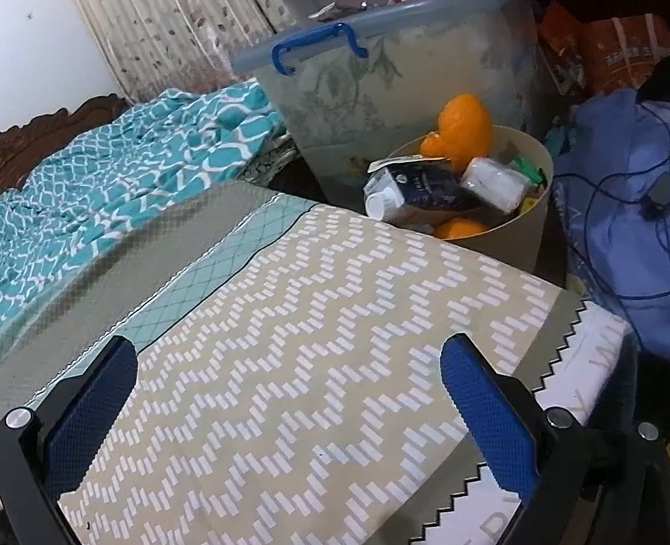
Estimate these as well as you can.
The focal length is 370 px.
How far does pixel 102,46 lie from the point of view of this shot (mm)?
1734 millimeters
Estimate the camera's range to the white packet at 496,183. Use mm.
317 millimeters
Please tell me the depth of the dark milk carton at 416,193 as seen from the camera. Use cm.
33.0 centimeters
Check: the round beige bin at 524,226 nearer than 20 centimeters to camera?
no
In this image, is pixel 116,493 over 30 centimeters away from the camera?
no
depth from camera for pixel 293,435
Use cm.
20.6 centimeters
